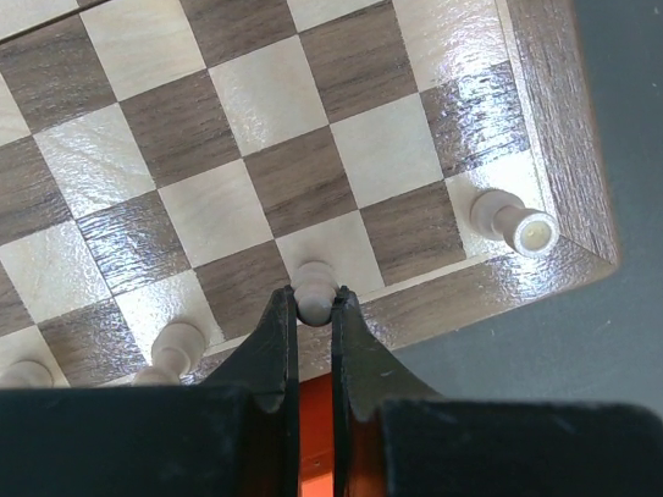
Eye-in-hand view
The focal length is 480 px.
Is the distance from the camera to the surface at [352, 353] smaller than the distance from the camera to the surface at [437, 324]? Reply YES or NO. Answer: YES
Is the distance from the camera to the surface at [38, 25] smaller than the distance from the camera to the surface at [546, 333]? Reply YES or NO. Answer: YES
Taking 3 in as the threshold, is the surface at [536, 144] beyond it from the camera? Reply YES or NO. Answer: YES
